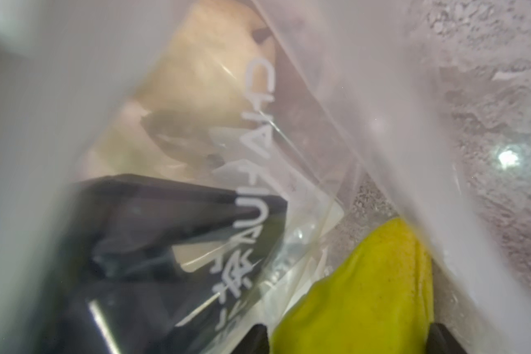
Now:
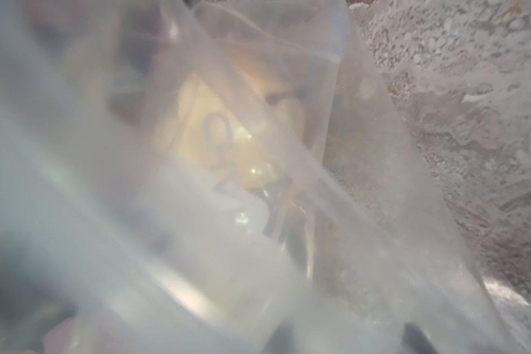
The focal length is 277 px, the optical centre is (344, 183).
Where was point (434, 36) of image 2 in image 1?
[463, 2]
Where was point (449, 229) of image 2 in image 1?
[465, 220]
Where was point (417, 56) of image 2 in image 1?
[439, 25]
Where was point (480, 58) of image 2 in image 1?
[519, 31]
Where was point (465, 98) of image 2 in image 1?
[497, 75]
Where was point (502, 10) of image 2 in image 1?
out of view
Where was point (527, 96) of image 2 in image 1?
out of view
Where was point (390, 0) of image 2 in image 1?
out of view
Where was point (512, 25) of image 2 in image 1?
out of view
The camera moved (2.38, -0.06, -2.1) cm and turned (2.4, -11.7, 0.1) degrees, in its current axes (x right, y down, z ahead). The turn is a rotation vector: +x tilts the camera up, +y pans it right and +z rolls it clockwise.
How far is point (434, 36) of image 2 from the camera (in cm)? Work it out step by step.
Same point in image 1: (463, 2)
Lens distortion: small, but non-square pixels can throw off triangulation
Depth by eye ≈ 10.7 cm
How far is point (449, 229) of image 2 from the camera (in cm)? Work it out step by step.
Same point in image 1: (465, 220)
Lens distortion: small
With the camera's turn undone = (465, 220) rotated by (-2.4, 11.7, -0.1) degrees = (541, 237)
Shift in x = 541 − 449 = 92 px
Pixels from centre = 541 − 344 = 197 px
Depth = (focal length × move right − pixels from centre × move ahead) ÷ shift = (277 × 2.38 − 197 × (-2.1)) ÷ 92 = (659.26 − (-413.7)) ÷ 92 = 1072.96 ÷ 92 = 11.7 cm
